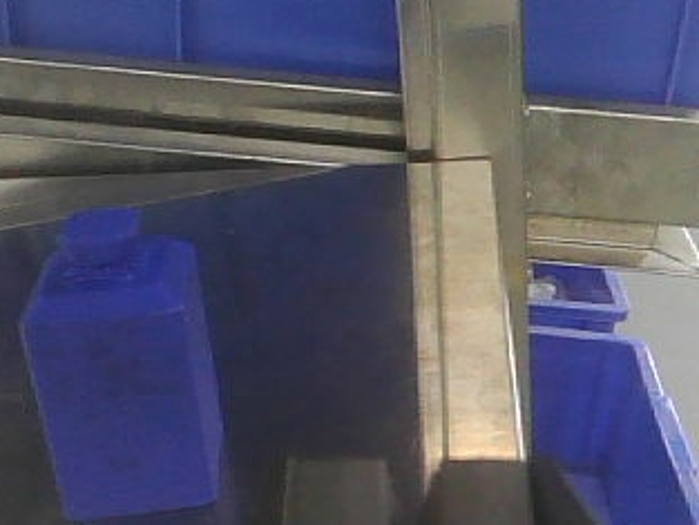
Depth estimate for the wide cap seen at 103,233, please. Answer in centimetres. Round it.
roughly 33 centimetres
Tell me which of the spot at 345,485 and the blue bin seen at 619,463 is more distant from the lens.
the blue bin seen at 619,463
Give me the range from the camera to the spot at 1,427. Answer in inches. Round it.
roughly 15 inches
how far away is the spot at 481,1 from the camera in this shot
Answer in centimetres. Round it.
roughly 56 centimetres
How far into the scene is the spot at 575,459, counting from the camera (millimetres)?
roughly 1344 millimetres
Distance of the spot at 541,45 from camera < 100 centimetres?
yes
